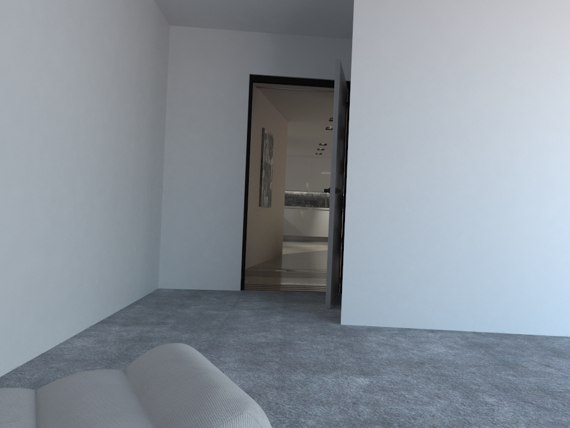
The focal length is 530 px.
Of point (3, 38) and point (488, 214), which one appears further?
point (488, 214)

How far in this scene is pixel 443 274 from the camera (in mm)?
3529

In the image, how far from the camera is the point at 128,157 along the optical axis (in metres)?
4.04

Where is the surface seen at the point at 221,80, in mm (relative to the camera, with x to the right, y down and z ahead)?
(-604, -1277, 5146)

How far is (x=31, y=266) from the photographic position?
2.64m

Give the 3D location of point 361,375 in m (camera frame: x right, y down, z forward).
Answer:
(0.36, 0.77, 2.47)

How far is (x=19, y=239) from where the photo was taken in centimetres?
252

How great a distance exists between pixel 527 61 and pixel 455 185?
3.23 feet

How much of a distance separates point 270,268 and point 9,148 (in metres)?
5.10

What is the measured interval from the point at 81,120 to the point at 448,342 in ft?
8.33

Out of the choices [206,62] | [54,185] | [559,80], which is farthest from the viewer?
[206,62]

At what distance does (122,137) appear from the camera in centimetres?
389

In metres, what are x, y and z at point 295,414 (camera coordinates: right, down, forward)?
(0.04, 0.75, 1.98)

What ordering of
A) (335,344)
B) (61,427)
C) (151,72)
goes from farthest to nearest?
1. (151,72)
2. (335,344)
3. (61,427)

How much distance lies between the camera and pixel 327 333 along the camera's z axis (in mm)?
3344

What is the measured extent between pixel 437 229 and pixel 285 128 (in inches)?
254

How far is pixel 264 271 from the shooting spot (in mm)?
6900

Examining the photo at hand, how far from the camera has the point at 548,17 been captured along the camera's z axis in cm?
343

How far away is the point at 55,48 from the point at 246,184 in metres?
2.56

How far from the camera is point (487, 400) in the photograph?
214cm

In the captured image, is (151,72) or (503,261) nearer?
(503,261)

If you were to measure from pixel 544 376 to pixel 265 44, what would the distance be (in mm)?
3900

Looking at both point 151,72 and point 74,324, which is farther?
point 151,72
